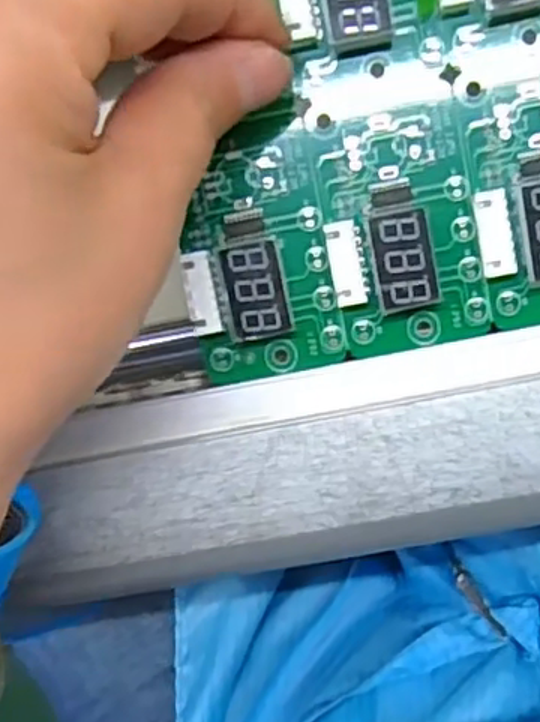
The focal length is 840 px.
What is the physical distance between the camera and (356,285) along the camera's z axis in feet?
0.68

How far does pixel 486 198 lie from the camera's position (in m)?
0.20

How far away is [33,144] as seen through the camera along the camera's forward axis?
14.3cm

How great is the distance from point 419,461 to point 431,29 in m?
0.10

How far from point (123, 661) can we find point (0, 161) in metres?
0.34

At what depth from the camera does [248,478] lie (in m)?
0.21

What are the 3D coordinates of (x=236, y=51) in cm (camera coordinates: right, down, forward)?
(-0.7, -6.6, 18.9)

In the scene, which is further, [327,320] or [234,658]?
[234,658]

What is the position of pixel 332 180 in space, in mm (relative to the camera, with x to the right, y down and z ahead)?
(16, -44, 211)

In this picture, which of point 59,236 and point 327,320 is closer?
point 59,236

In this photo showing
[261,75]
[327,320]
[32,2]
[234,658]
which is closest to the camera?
[32,2]

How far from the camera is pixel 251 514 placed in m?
0.21

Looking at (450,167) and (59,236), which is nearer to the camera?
(59,236)

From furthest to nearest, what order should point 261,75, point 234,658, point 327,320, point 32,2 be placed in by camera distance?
point 234,658, point 327,320, point 261,75, point 32,2

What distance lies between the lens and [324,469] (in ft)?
0.67

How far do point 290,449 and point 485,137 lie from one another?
0.293ft

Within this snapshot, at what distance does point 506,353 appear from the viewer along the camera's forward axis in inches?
8.06

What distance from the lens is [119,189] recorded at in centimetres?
16.0

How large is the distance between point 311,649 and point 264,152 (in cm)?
25.0

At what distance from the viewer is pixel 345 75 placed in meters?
0.21

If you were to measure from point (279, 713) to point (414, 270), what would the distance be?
24.0 centimetres

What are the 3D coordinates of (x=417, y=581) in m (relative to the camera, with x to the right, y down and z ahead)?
(0.070, 0.105, 0.385)

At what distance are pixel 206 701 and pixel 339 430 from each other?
23.8 centimetres
